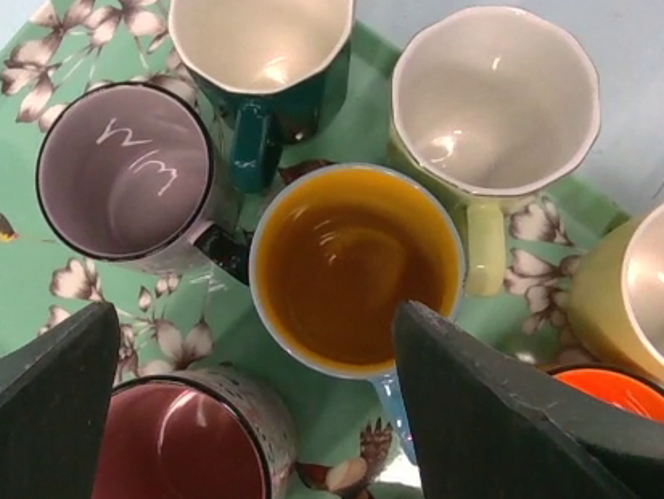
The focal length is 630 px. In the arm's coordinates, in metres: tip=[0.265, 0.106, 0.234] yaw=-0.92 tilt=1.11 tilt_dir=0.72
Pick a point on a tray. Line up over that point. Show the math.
Tray: pixel (100, 29)
Spot straight below the gripper: (290, 342)
Offset right in the picture ≈ -0.132 m
Offset up in the picture ≈ 0.211 m
Picture right, in the arm's axes = (cos(yaw), sin(yaw)) = (cos(-0.92), sin(-0.92)) = (0.606, -0.796)
Picture up, in the arm's axes = (-sin(yaw), cos(yaw)) = (0.796, 0.606)
Move = offset right × picture right + offset up × picture up = -0.132 × (0.606, -0.796) + 0.211 × (0.796, 0.606) = (0.088, 0.233) m
New position = tip + move = (0.265, 0.106) + (0.088, 0.233) = (0.353, 0.339) m
Distance to move = √(0.088² + 0.233²) = 0.249 m
Lined up before the move (within 0.02 m)? 0.249 ≥ 0.02, so no
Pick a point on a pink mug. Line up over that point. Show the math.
Pink mug: pixel (196, 456)
Spot straight below the gripper: (290, 342)
Offset right in the picture ≈ -0.062 m
Offset up in the picture ≈ -0.055 m
Picture right, in the arm's axes = (cos(yaw), sin(yaw)) = (cos(-0.92), sin(-0.92)) = (0.606, -0.796)
Picture up, in the arm's axes = (-sin(yaw), cos(yaw)) = (0.796, 0.606)
Move = offset right × picture right + offset up × picture up = -0.062 × (0.606, -0.796) + (-0.055) × (0.796, 0.606) = (-0.081, 0.016) m
New position = tip + move = (0.265, 0.106) + (-0.081, 0.016) = (0.184, 0.122) m
Distance to move = √((-0.081)² + 0.016²) = 0.083 m
Lined up before the move (within 0.02 m)? 0.083 ≥ 0.02, so no
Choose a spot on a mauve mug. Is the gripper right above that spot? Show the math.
Mauve mug: pixel (135, 195)
Spot straight below the gripper: (290, 342)
Offset right in the picture ≈ -0.102 m
Offset up in the picture ≈ 0.097 m
Picture right, in the arm's axes = (cos(yaw), sin(yaw)) = (cos(-0.92), sin(-0.92)) = (0.606, -0.796)
Picture up, in the arm's axes = (-sin(yaw), cos(yaw)) = (0.796, 0.606)
Move = offset right × picture right + offset up × picture up = -0.102 × (0.606, -0.796) + 0.097 × (0.796, 0.606) = (0.015, 0.140) m
New position = tip + move = (0.265, 0.106) + (0.015, 0.140) = (0.280, 0.246) m
Distance to move = √(0.015² + 0.140²) = 0.141 m
Lined up (within 0.02 m)? 0.141 ≥ 0.02, so no
